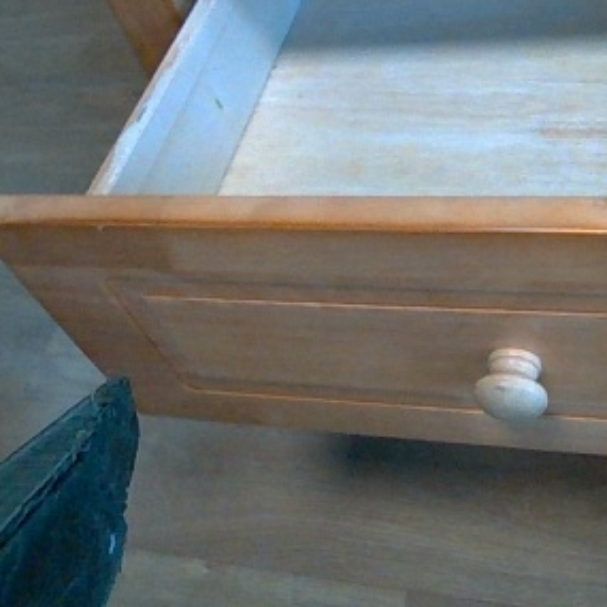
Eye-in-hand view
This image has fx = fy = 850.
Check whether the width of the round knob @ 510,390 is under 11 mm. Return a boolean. False
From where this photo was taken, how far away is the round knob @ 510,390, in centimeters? ~28.1 cm.
